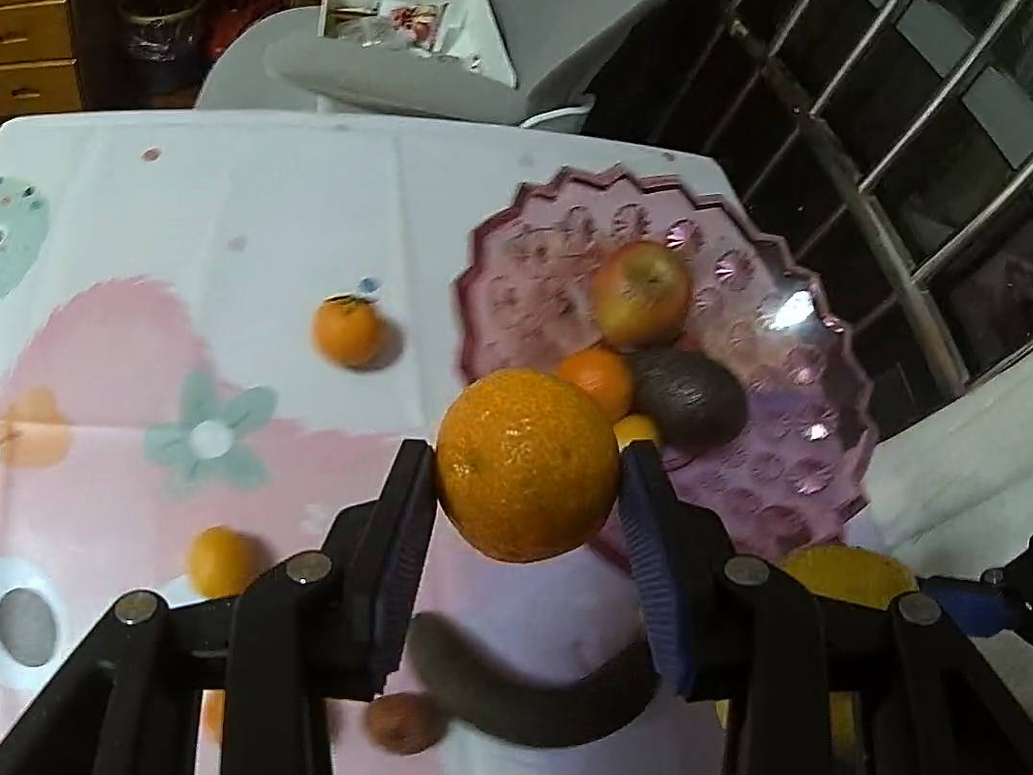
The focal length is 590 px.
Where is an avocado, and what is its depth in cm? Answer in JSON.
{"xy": [695, 401], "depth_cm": 32.2}
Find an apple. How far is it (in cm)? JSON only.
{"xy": [642, 288], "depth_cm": 34.2}
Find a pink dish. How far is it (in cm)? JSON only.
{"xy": [786, 488], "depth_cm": 32.3}
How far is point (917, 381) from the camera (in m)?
0.457
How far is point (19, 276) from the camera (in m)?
0.278
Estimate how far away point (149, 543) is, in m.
0.235
